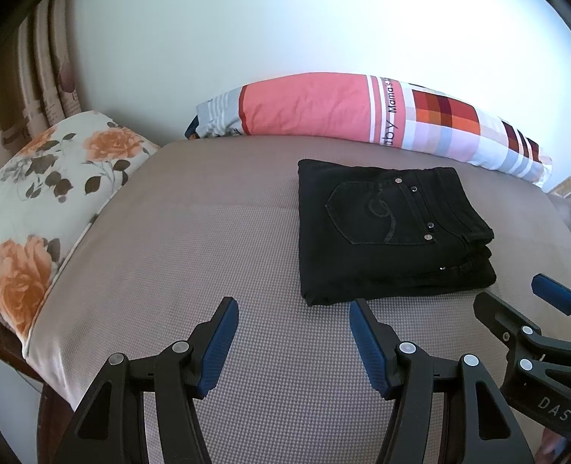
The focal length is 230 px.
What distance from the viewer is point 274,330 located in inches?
8.44

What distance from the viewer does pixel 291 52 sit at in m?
0.437

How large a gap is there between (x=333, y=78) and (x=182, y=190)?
400 millimetres

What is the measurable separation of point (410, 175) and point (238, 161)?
0.319 meters

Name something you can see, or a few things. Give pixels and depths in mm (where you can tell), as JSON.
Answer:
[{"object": "taupe bed cover", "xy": [224, 249], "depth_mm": 290}, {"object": "floral pillow", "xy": [46, 196]}]

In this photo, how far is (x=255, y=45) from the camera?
1.428 ft

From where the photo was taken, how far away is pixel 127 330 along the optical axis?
0.212 meters

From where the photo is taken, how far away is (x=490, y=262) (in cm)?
23.8

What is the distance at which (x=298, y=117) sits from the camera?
1.546 ft

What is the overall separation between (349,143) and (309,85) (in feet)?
0.529

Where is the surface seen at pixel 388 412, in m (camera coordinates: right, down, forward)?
(0.090, 0.160, 0.145)

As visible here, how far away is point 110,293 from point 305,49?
62.0cm

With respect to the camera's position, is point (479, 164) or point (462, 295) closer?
point (462, 295)

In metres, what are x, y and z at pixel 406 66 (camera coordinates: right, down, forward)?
(0.282, -0.397, 0.390)

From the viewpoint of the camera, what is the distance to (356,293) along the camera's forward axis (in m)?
0.223

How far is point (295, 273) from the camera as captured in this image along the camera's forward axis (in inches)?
10.22

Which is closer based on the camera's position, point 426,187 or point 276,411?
point 276,411

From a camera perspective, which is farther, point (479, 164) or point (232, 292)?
point (479, 164)
